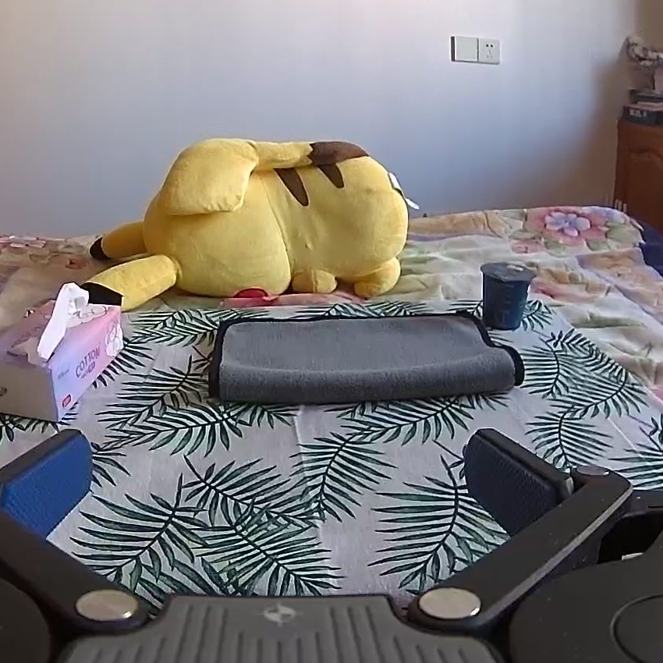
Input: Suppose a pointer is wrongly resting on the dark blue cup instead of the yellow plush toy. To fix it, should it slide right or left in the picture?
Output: Left.
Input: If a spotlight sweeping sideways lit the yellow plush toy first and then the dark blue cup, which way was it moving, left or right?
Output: Right.
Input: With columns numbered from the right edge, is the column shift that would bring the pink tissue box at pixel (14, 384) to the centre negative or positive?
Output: Negative.
